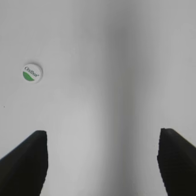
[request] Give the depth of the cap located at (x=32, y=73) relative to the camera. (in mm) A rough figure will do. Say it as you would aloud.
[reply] three hundred forty-nine millimetres
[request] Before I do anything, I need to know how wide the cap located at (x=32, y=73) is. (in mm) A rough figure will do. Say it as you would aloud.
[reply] thirty millimetres
